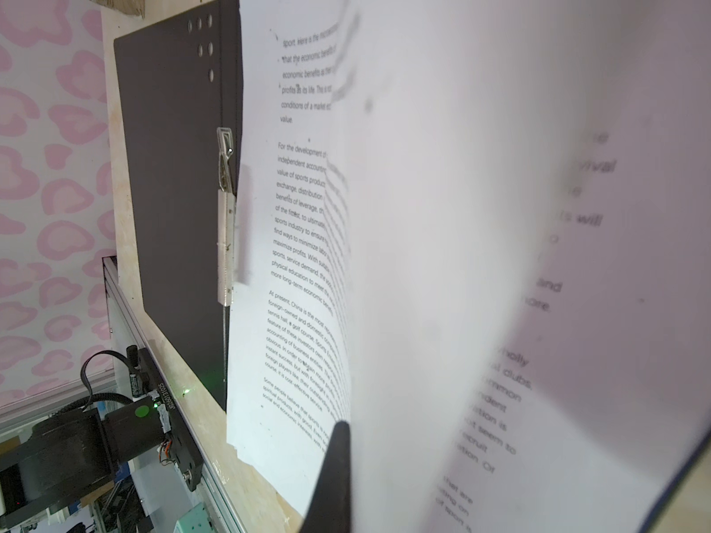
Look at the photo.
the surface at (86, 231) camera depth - 20.0 inches
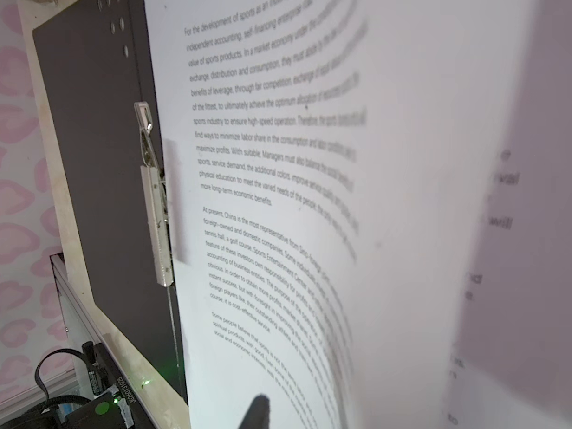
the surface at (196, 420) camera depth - 10.0 inches
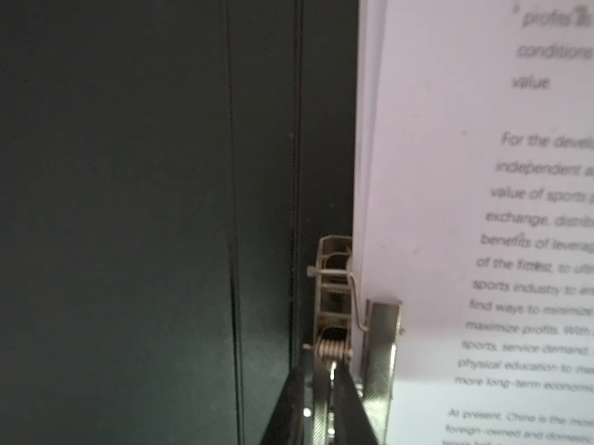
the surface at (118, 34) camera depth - 3.2 inches
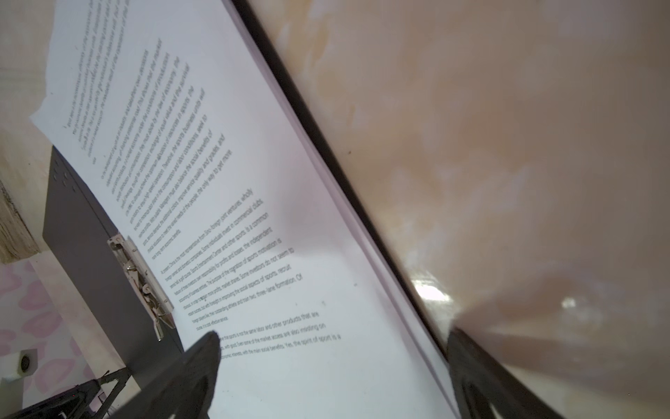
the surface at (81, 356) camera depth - 23.2 inches
